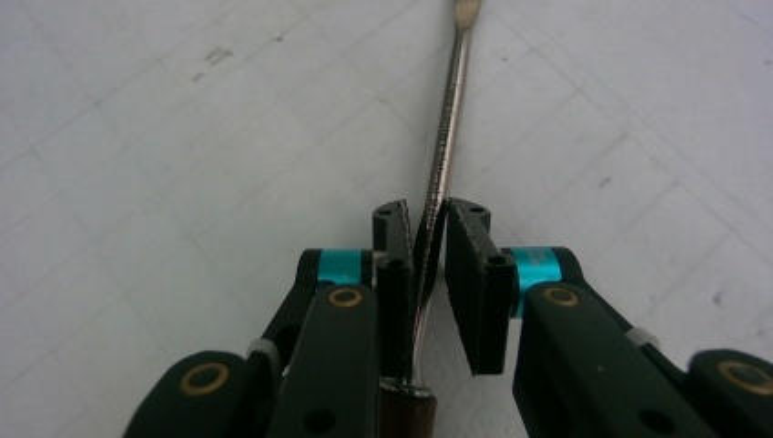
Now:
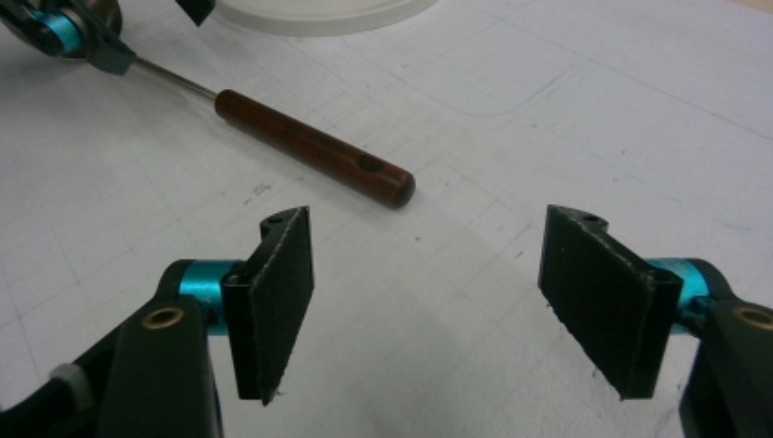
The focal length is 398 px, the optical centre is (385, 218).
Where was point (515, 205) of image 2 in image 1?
[605, 100]
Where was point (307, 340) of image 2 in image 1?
hidden
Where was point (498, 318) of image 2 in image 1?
hidden
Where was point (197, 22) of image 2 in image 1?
out of view
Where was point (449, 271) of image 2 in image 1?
[499, 203]
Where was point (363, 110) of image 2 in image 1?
out of view
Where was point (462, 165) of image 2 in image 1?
[529, 25]
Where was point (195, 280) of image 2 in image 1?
on the gripper
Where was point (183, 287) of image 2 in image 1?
on the gripper
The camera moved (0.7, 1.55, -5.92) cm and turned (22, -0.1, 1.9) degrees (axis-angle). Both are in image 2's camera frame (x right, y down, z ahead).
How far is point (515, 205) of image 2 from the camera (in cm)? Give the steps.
Match in image 1: (605, 100)
Lens distortion: small
Corrected for the turn = (605, 100) rotated by (-22, 0.1, -1.9) degrees = (596, 249)
Disparity in x = 596 - 515 = 81 px
Pixels from centre = 596 - 385 = 211 px
Depth = (focal length × move right - pixels from centre × move ahead) / disparity = (398 × 0.7 - 211 × (-5.92)) / 81 = (278.6 - (-1249.12)) / 81 = 1527.72 / 81 = 18.9 cm
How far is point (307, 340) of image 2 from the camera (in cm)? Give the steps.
Match in image 1: hidden, so can't triangulate
Depth ≈ 15.2 cm
